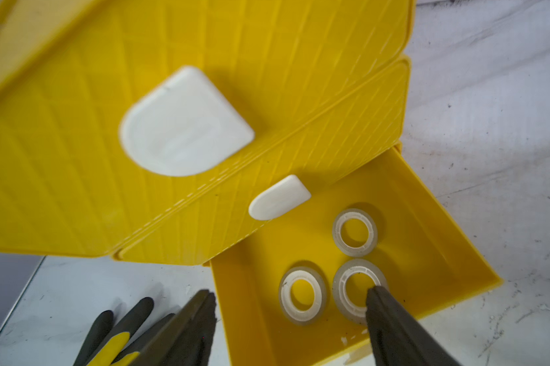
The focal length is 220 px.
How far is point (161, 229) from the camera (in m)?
0.124
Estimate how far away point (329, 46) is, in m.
0.078
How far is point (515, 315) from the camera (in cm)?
16.2
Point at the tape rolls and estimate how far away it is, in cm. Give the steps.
Position in the image: (355, 250)
Edges: (334, 241), (375, 224)
Size in the image = sqrt((375 - 334)**2 + (241 - 224)**2) = 44 px
Actual size ~ 4.1 cm
Depth = focal length * actual size / size in the image = 220 * 4.1 / 44 = 20.5 cm
